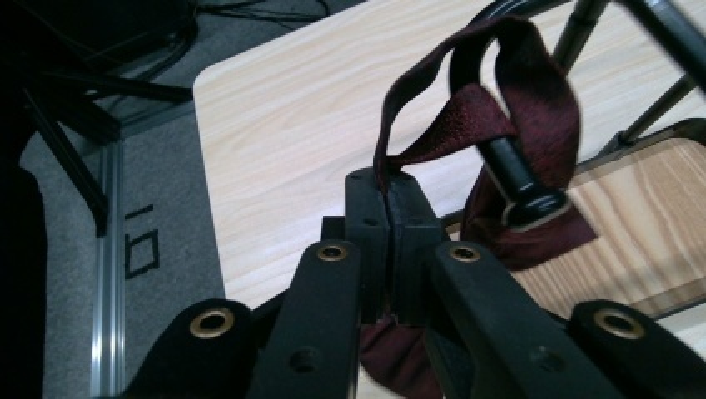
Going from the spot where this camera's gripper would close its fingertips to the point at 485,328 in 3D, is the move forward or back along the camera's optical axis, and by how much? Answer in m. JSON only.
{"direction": "back", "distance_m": 0.056}

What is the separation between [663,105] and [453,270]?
0.665 feet

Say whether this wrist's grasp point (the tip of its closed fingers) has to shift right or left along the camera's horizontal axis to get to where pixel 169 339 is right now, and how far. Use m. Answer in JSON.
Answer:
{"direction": "left", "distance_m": 0.040}

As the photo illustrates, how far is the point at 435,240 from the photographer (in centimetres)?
8.7

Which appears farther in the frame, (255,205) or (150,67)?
(150,67)

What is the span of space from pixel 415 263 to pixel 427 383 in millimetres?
176

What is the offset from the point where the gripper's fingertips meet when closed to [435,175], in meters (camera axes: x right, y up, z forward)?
(0.055, 0.025, 0.170)

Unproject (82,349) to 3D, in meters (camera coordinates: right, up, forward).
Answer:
(-0.728, -0.411, 0.968)

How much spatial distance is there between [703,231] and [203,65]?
1.41 m

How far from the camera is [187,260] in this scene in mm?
1008

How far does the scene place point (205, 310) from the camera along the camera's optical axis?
0.06 metres

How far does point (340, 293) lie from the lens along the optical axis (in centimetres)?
6.5

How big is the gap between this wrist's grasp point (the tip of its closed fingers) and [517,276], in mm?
159

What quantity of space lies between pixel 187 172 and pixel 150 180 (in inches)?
5.13

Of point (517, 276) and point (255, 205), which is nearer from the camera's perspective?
point (517, 276)

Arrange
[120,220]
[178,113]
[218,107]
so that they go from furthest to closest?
[178,113] → [120,220] → [218,107]

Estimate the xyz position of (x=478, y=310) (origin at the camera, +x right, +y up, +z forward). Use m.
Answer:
(0.022, -0.019, 0.061)

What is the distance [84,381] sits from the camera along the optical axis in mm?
933

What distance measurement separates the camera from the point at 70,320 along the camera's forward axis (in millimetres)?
1010

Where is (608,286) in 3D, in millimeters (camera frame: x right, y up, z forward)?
(158, -54, 220)

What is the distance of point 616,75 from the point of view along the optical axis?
11.24 inches

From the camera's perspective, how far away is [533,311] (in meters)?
0.06

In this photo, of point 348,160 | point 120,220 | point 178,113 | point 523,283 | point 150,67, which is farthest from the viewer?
point 150,67

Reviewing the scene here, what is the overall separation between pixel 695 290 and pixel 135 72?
1618 millimetres

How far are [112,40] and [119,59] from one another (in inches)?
2.88

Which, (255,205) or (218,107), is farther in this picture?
(218,107)

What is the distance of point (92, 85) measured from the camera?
1.10 meters
